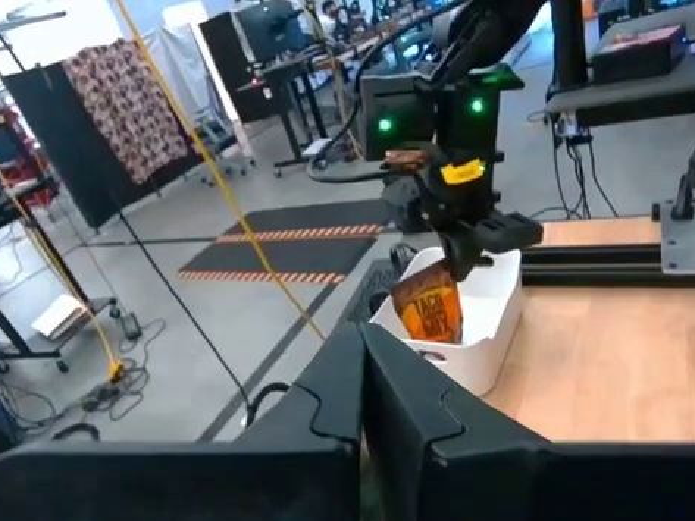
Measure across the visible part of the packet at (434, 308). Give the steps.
Physical size ≈ 7.1 cm
Endpoints: (402, 322), (459, 298)
Apparent size = √((459 − 402)² + (322 − 298)²) = 62 px
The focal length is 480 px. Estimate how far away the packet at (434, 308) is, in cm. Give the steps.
Depth = focal length × physical size / apparent size = 480 × 7.1 / 62 = 55.0 cm
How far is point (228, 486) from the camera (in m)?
0.035
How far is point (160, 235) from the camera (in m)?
4.280
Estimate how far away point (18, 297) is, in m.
3.913
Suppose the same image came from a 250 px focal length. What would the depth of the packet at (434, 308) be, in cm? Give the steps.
Depth = focal length × physical size / apparent size = 250 × 7.1 / 62 = 28.6 cm
